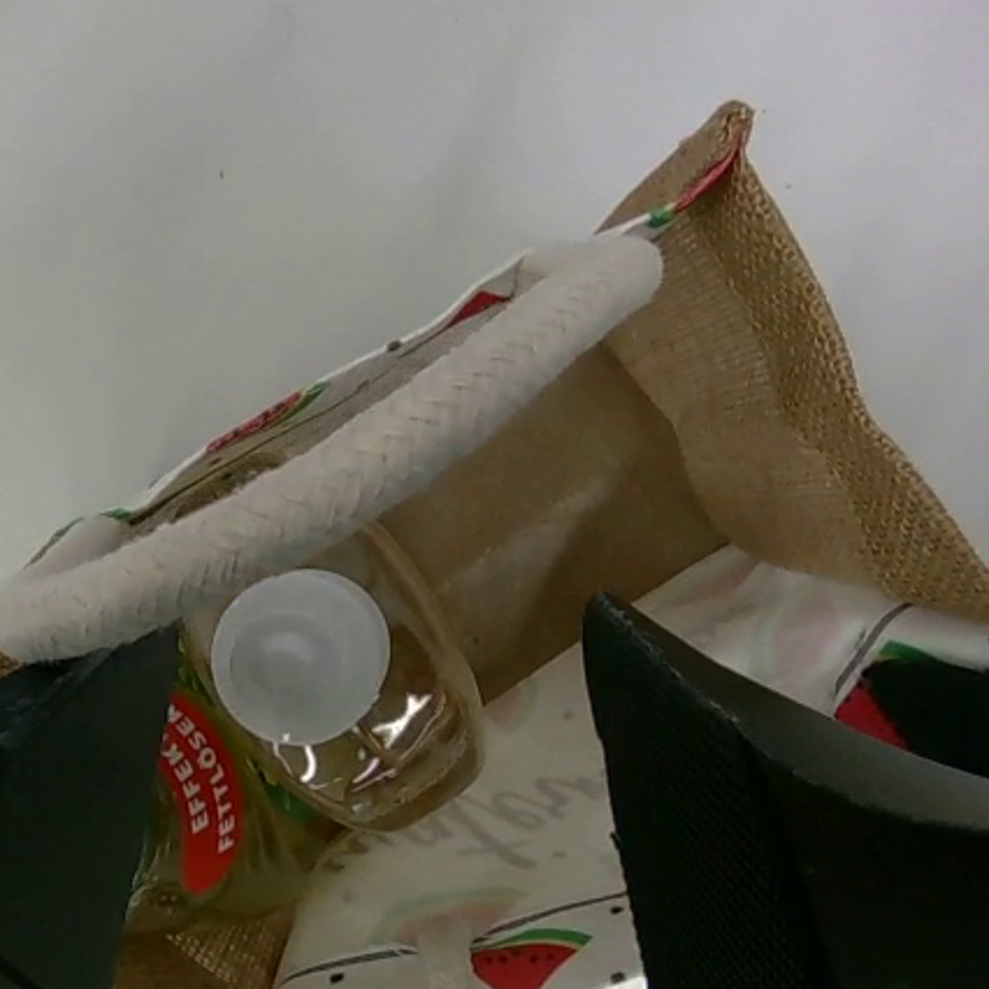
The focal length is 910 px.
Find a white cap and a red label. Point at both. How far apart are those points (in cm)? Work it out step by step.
White cap: pixel (298, 660), depth ≈ 15.2 cm
Red label: pixel (217, 834), depth ≈ 19.2 cm
Offset across the image ≈ 4.9 cm
Depth offset = 19.2 - 15.2 = 4.0 cm
Total distance = √(offset across the image² + depth offset²) = √(4.9² + 4.0²) = 6.3 cm
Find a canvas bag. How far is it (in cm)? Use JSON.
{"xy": [711, 428], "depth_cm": 24.4}
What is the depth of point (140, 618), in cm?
10.3
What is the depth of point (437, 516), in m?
0.328
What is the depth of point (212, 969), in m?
0.210
